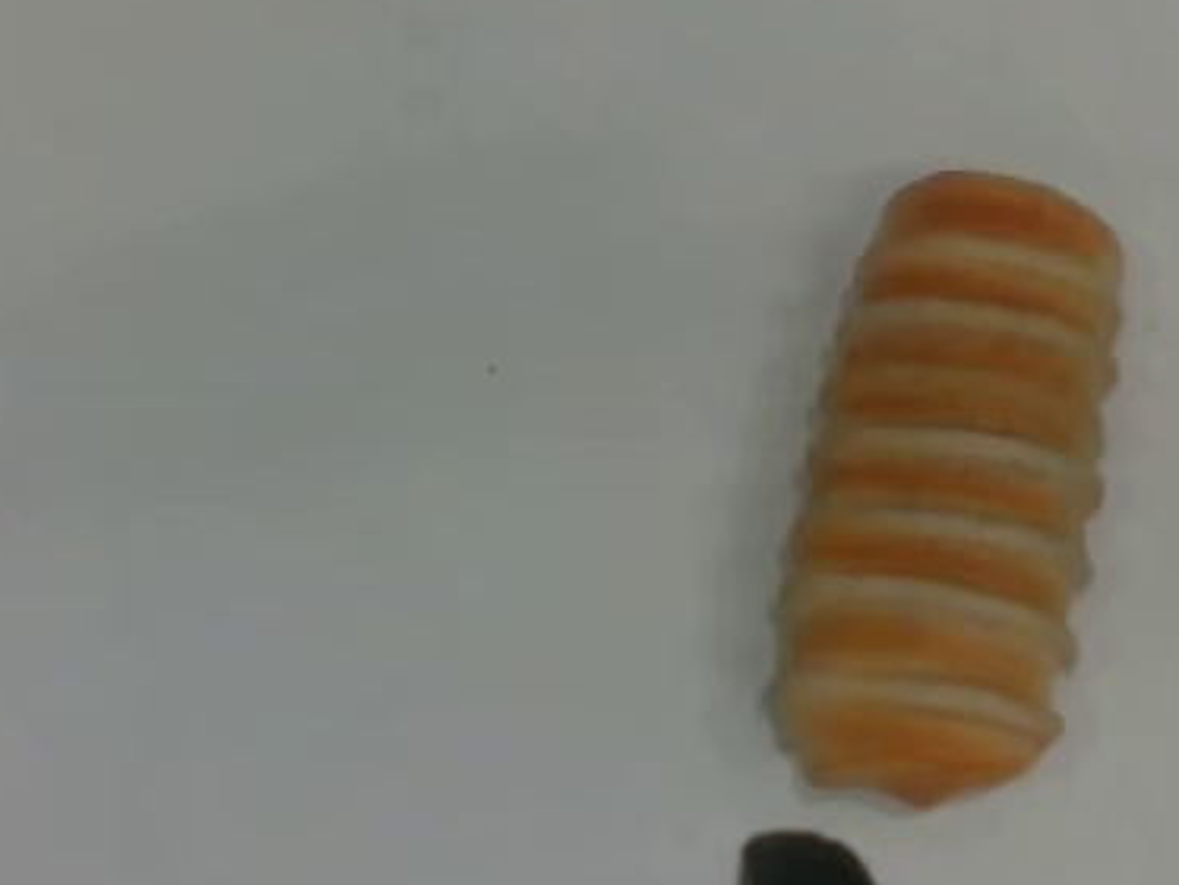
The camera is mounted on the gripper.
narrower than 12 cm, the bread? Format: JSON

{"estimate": true}

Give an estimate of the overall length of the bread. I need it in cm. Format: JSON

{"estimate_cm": 14.7}

